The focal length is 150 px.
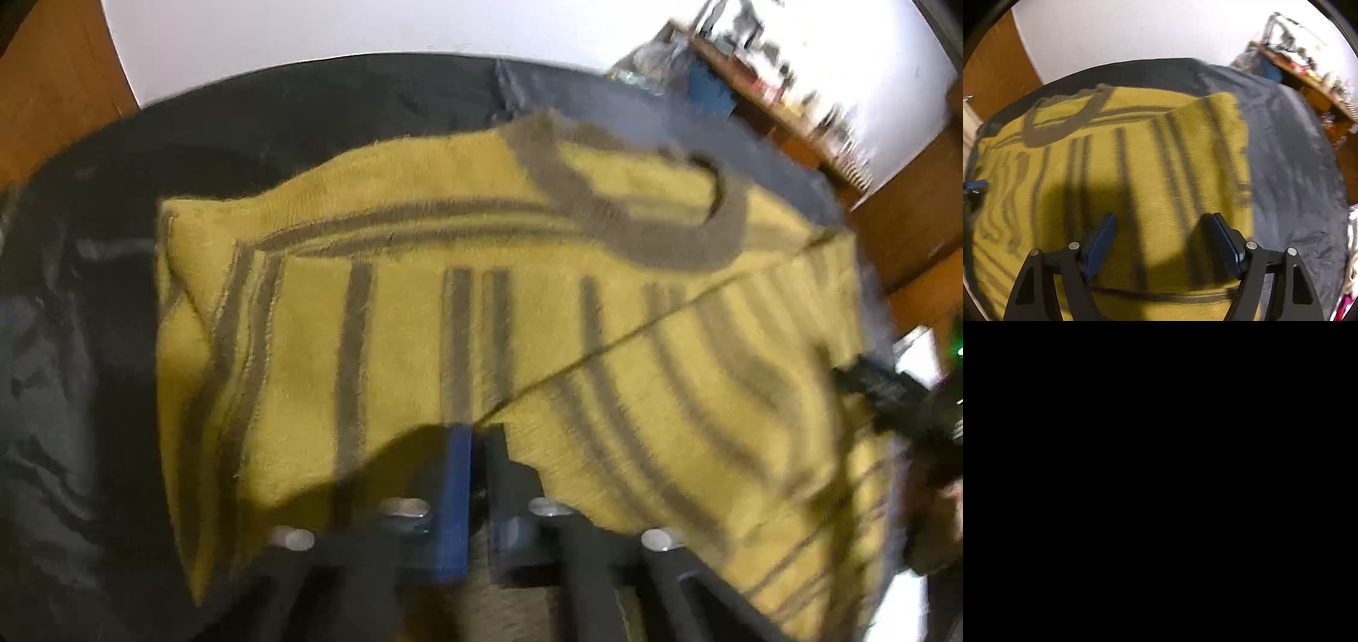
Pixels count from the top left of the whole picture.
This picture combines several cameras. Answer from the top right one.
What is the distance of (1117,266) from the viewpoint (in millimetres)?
99

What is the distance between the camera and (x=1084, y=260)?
0.203 feet

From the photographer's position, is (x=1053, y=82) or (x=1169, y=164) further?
(x=1053, y=82)

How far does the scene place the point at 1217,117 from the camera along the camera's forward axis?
0.133 meters

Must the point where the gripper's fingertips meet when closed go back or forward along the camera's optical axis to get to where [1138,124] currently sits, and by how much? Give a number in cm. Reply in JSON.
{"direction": "forward", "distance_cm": 3.4}

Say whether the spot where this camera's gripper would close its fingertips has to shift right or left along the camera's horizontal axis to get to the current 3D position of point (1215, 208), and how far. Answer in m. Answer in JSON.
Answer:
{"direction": "right", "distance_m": 0.043}

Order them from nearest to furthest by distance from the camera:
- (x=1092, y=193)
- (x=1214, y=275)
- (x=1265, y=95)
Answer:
(x=1214, y=275)
(x=1092, y=193)
(x=1265, y=95)

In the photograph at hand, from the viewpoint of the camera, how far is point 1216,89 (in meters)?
0.203

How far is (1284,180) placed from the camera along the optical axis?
0.142 m

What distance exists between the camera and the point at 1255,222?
12.7 cm

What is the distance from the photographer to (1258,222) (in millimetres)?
127

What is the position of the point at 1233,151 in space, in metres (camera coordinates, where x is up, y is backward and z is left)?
(0.016, -0.125, -0.063)

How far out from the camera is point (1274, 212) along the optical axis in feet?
0.423

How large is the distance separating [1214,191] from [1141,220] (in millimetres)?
65

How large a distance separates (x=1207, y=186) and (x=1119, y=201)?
2.97 inches

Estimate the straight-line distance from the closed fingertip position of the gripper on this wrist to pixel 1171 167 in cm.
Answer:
4.0

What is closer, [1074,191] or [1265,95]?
[1074,191]

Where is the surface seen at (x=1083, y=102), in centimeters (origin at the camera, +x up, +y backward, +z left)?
(10.3, -19.2, 12.3)

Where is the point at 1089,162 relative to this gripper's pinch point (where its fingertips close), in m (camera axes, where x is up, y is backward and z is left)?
(0.044, -0.011, 0.075)

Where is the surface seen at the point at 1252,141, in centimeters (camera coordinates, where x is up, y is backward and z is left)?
(3.6, -16.4, -11.2)

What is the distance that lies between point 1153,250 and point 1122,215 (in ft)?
0.125

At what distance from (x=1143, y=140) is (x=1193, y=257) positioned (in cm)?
11.9

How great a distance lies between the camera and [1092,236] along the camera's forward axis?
0.079 m

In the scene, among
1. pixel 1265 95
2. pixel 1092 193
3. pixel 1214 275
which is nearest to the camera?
pixel 1214 275

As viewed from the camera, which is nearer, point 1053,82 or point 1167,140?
point 1167,140

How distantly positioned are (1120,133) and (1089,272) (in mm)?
136

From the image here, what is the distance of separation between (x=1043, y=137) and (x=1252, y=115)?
0.316m
